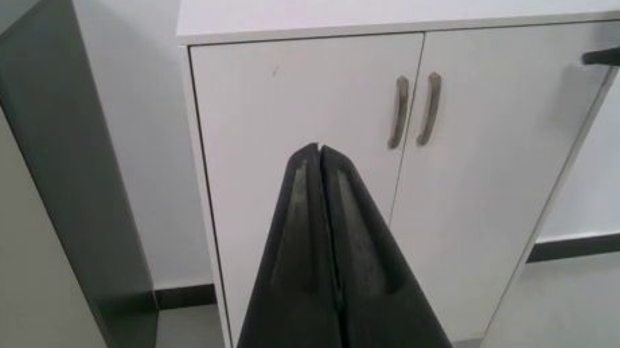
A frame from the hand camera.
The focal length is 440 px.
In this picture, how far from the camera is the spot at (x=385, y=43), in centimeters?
About 48 cm.
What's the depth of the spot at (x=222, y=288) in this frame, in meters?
Its depth is about 0.65 m.
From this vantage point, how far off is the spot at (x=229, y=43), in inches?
Roughly 17 in from the viewpoint.
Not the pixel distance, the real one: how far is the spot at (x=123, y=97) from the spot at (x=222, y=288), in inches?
About 14 in, straight-line.
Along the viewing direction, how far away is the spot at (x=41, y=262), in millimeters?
Depth: 560 mm.
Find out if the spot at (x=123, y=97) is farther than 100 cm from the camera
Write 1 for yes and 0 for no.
0
